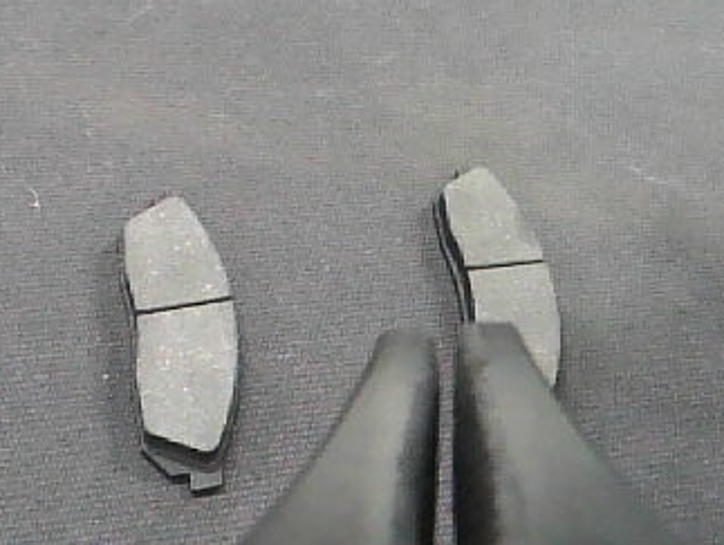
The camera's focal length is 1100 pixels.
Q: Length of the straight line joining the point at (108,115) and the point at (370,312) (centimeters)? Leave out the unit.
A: 13.6
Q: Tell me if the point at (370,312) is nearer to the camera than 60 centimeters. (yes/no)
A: Yes.
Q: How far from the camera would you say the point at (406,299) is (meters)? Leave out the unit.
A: 0.416
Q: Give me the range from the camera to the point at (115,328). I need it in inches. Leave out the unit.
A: 15.5
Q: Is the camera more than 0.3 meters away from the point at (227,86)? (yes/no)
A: Yes.
